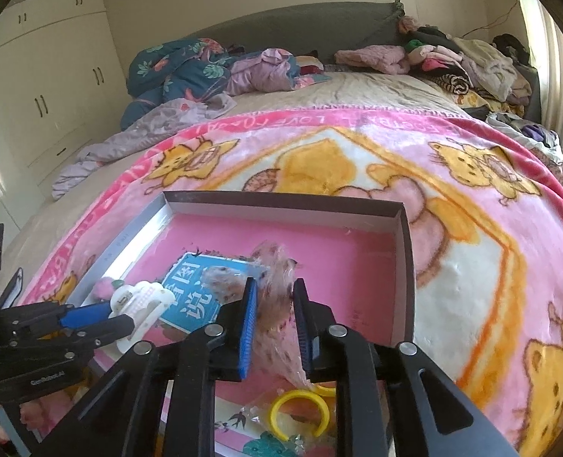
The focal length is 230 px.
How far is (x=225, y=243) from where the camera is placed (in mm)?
248

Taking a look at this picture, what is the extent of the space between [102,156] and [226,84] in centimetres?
69.8

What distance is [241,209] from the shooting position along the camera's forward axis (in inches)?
10.47

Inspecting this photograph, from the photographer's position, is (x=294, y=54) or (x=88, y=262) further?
(x=294, y=54)

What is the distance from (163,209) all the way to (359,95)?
2.526 ft

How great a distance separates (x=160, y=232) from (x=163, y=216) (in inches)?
0.97

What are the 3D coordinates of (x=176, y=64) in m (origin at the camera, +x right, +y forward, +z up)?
(-0.559, 0.937, 0.888)

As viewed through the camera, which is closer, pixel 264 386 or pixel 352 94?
pixel 264 386

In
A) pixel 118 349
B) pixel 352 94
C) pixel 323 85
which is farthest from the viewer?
pixel 323 85

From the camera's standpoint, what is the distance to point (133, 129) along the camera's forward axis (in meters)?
0.832

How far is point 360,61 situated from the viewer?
1.120m

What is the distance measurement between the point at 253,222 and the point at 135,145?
755 mm

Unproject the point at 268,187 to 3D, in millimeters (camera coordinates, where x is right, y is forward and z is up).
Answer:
(-18, 317, 56)

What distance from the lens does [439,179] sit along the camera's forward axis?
0.879 ft

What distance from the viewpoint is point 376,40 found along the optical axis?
119.6 cm

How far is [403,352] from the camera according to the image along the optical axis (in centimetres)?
6.3

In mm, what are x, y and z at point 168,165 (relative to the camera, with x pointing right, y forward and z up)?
(-249, 461, 140)

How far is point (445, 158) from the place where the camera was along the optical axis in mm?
309

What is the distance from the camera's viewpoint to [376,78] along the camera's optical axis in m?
0.984

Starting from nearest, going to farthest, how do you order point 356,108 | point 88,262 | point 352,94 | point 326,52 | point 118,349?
point 118,349
point 88,262
point 356,108
point 352,94
point 326,52

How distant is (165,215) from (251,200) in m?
0.139

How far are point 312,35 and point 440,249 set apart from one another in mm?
1872

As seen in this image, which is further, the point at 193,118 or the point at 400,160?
the point at 193,118
